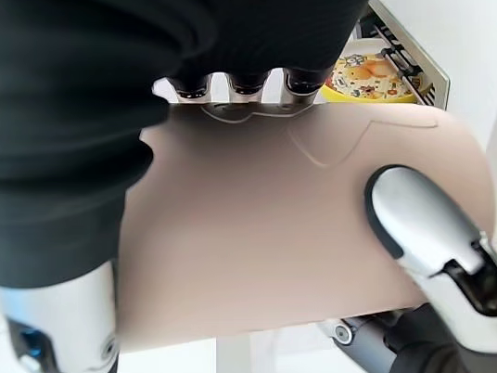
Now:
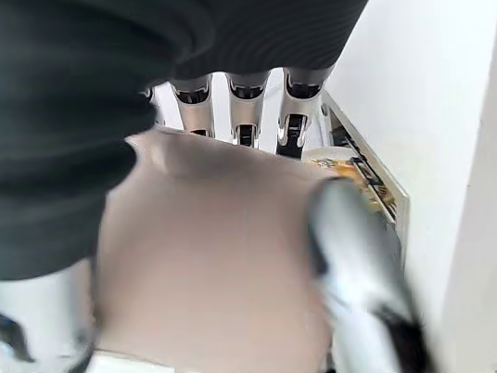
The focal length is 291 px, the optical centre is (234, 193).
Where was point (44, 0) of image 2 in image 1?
on the gripper
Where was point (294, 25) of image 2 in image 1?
on the gripper
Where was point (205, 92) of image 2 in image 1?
on the gripper
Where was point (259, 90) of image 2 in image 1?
on the gripper
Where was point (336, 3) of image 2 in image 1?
on the gripper
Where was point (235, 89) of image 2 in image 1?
on the gripper
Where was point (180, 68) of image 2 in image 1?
on the gripper
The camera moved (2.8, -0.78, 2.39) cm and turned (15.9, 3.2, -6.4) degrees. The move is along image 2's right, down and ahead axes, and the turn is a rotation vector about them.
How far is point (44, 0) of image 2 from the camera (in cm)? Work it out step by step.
Same point in image 1: it moves with the camera, so can't triangulate
Estimated depth ≈ 3.8 cm
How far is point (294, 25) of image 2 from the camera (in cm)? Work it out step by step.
Same point in image 1: it moves with the camera, so can't triangulate
Estimated depth ≈ 6.9 cm
